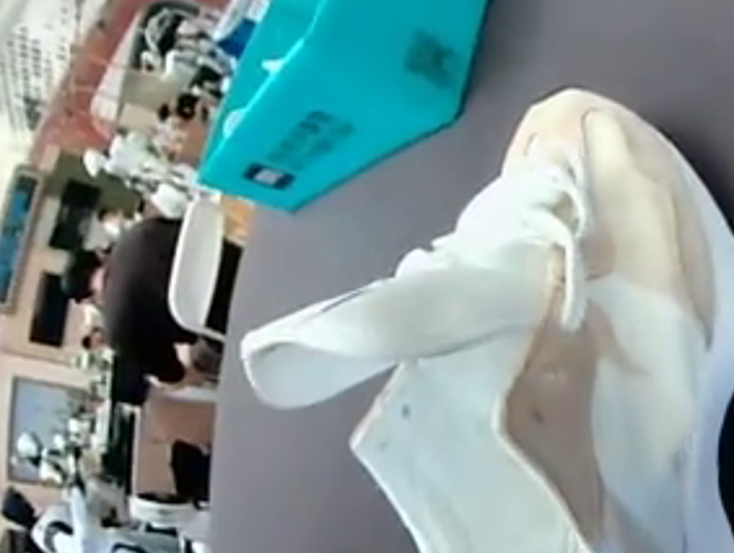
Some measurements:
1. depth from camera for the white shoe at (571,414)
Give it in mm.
135 mm
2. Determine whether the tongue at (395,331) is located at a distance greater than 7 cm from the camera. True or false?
true
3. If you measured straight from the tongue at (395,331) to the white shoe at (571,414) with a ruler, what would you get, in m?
0.054 m
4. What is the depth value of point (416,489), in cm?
18.0 cm
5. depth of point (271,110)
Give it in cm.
46.3 cm
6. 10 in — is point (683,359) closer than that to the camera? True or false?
true
